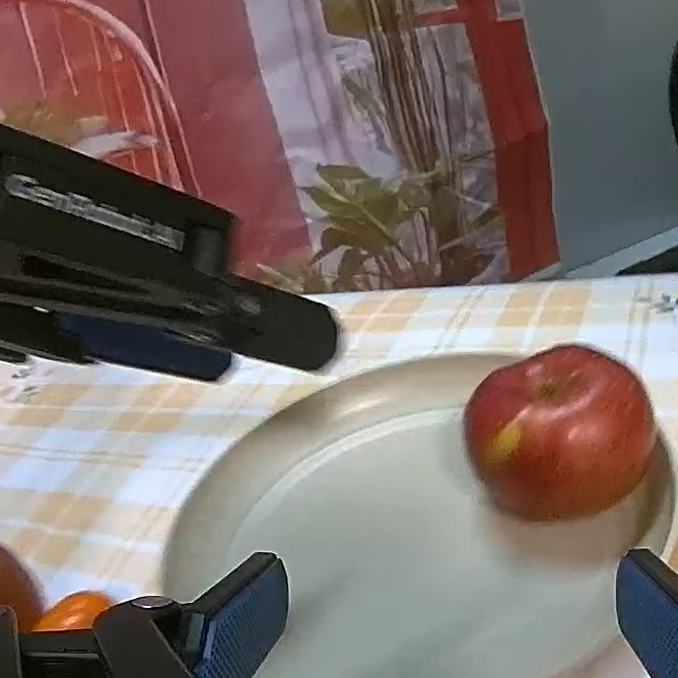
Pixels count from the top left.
Which way should a virtual pan shift the view, left or right, so that the dark red apple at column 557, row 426 drifts toward the edge?
Left

Which side of the dark red apple would you tap to send it away from the middle of the picture, right or left?
Left

